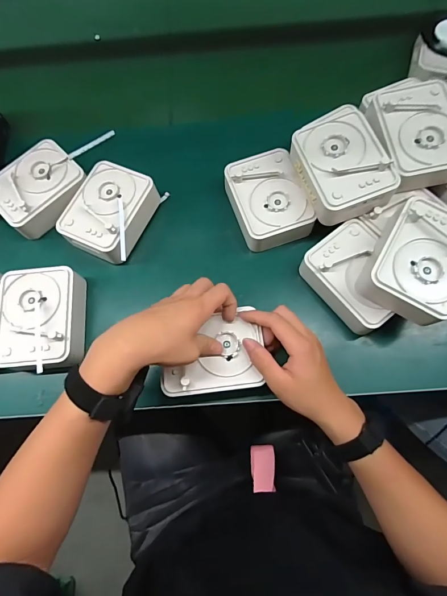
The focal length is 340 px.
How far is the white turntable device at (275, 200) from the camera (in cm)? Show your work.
Edge pixels: (252, 156), (287, 243)
Physical size: about 13.2 cm
Size in the image = sqrt((287 - 252)^2 + (243 - 156)^2) = 94 px
Depth = focal length * physical size / size in the image = 340 * 13.2 / 94 = 47.7 cm
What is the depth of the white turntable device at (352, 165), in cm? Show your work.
Edge pixels: (320, 117), (367, 212)
Physical size: about 13.8 cm
Size in the image = sqrt((367 - 320)^2 + (212 - 117)^2) = 106 px
Depth = focal length * physical size / size in the image = 340 * 13.8 / 106 = 44.3 cm
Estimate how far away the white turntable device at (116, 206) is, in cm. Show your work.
Edge pixels: (136, 171), (85, 251)
Physical size: about 13.6 cm
Size in the image = sqrt((136 - 85)^2 + (251 - 171)^2) = 95 px
Depth = focal length * physical size / size in the image = 340 * 13.6 / 95 = 48.7 cm
